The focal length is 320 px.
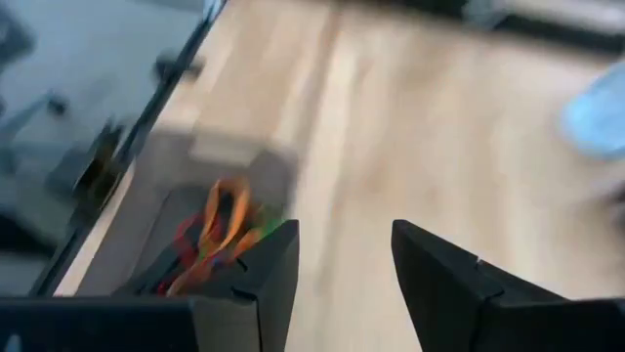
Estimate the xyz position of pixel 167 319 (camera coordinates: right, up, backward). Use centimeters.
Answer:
(-1.6, -1.6, -3.5)

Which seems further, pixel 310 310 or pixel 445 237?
pixel 445 237

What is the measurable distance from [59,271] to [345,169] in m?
0.29

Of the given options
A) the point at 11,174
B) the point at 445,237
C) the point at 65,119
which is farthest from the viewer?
the point at 65,119

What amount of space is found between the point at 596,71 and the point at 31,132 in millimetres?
1704

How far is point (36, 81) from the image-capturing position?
4.427ft

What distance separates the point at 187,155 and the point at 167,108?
0.390ft

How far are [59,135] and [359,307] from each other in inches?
56.16

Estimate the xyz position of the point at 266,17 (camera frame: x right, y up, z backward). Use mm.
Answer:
(-74, 249, -489)

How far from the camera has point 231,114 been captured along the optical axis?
0.38 meters

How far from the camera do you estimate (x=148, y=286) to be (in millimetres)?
242

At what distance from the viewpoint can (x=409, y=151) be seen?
38.8cm

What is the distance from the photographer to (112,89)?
54.45 inches

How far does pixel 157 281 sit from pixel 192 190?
10.5 centimetres

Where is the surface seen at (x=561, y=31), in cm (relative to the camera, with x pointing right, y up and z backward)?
(42.3, 25.0, -53.6)

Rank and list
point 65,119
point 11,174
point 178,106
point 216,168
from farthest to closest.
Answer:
point 65,119 > point 11,174 > point 178,106 > point 216,168

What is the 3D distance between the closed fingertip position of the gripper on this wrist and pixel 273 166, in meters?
0.18

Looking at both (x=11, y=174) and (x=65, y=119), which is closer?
(x=11, y=174)

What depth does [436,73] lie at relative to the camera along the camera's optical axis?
1.535 ft

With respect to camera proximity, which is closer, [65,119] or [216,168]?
[216,168]

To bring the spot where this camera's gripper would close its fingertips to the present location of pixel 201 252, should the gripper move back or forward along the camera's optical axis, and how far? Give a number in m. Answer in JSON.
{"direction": "forward", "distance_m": 0.151}

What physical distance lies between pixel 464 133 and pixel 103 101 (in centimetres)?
146.8

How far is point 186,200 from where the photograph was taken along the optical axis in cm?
32.0

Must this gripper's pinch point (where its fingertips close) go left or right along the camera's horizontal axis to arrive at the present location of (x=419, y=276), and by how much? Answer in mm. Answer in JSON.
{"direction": "right", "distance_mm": 18}

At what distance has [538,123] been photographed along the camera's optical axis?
1.446 ft

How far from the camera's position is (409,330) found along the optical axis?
28.3cm

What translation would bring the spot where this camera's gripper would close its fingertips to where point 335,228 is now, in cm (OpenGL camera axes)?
(1.2, -3.3, -21.6)
